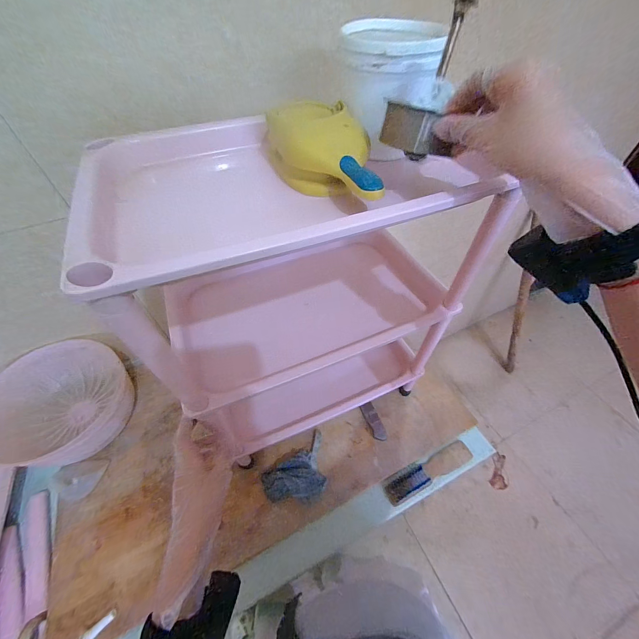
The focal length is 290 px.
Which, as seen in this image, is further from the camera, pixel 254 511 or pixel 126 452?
pixel 126 452

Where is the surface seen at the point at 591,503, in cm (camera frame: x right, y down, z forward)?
(105.1, 71.3, 112.5)

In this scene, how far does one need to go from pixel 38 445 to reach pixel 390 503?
2.390 ft

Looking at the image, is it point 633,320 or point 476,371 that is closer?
point 633,320

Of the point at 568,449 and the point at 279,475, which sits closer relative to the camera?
the point at 279,475

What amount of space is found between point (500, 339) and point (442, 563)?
1.079 metres

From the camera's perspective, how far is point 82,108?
410 millimetres

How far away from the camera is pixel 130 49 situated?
1.285 feet

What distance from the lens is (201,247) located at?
417 millimetres

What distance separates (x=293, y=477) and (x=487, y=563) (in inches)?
40.89

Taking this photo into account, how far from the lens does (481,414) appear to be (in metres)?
1.374

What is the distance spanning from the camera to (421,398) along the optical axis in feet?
2.261

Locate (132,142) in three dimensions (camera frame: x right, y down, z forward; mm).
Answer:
(-223, -211, 337)

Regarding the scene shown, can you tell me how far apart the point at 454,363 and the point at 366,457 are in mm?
1025

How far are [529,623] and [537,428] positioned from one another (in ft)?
2.244

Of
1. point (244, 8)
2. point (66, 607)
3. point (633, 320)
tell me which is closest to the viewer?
point (633, 320)

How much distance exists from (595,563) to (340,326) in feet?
4.547

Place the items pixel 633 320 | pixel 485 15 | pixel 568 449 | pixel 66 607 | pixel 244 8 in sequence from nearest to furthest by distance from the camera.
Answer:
1. pixel 633 320
2. pixel 244 8
3. pixel 66 607
4. pixel 485 15
5. pixel 568 449

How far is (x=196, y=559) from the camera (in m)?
0.302

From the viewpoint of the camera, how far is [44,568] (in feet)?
1.755

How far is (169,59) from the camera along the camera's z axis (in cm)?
41.8

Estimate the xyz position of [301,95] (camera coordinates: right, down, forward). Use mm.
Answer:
(-33, -405, 514)

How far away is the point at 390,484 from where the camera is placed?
0.592m
